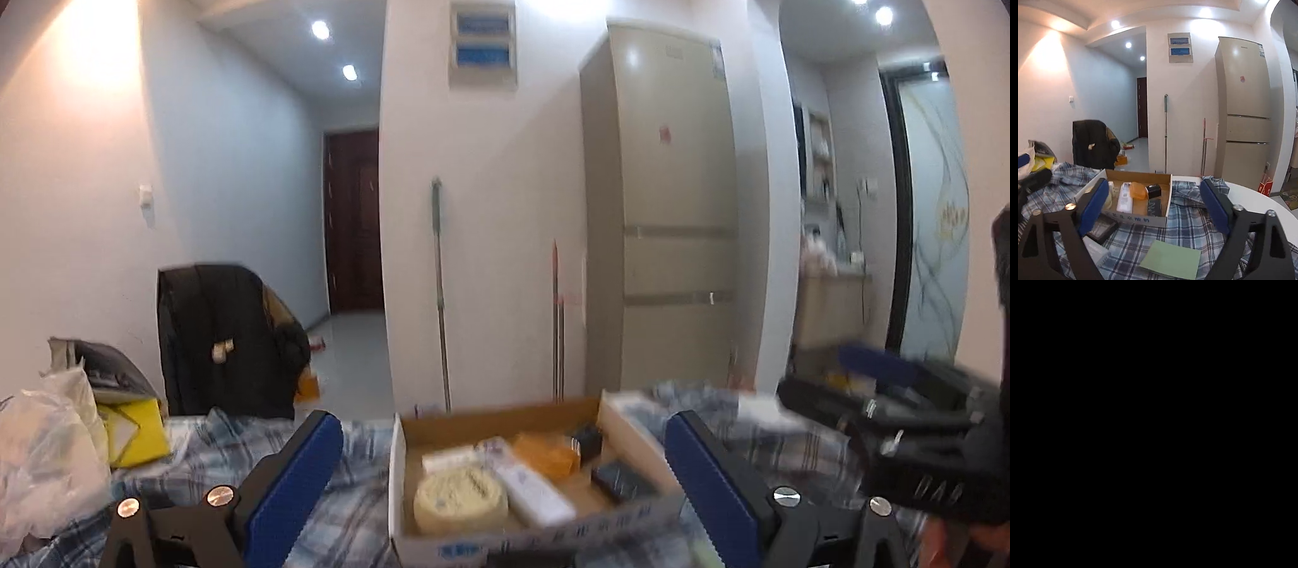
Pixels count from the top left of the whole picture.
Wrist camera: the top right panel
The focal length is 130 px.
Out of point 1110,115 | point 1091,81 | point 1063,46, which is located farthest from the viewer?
point 1110,115

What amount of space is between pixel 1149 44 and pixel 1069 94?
4.846 ft

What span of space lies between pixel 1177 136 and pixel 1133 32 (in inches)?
75.36

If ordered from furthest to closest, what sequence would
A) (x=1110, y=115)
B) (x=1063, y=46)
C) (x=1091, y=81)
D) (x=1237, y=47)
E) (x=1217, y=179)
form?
(x=1110, y=115) → (x=1091, y=81) → (x=1063, y=46) → (x=1237, y=47) → (x=1217, y=179)

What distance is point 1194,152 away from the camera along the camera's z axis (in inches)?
67.27

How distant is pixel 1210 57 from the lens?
1.405 meters

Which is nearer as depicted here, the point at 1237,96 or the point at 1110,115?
the point at 1237,96

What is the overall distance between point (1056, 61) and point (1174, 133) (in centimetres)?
211.1

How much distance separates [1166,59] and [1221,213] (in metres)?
1.875

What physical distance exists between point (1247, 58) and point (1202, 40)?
0.791 m

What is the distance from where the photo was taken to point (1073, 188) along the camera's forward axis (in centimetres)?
37.0

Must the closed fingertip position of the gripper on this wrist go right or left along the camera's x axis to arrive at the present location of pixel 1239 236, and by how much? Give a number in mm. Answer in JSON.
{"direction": "right", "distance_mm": 47}

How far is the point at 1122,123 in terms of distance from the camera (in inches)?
143.81

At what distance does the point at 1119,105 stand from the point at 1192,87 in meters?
2.356

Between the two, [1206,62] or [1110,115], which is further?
[1110,115]

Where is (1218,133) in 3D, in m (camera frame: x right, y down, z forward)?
(0.746, -0.089, 1.510)

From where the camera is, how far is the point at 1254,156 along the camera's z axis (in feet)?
3.542

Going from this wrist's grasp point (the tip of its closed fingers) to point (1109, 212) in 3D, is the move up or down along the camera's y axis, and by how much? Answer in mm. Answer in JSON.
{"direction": "down", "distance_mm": 124}

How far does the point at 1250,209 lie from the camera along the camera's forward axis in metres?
0.265

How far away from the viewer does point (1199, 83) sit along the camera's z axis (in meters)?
1.531

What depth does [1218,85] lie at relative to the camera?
1.382 m

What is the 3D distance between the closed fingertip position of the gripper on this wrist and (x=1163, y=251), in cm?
16.7

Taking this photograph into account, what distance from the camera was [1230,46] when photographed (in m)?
0.913

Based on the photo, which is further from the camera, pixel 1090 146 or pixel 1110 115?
pixel 1110 115

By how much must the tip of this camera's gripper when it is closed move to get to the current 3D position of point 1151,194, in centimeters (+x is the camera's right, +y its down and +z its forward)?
(-1.5, 11.0, 21.7)

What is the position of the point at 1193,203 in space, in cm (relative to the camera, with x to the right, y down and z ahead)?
(9.4, 16.4, 30.8)

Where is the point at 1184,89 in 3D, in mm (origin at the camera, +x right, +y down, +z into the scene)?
(344, -646, 1596)
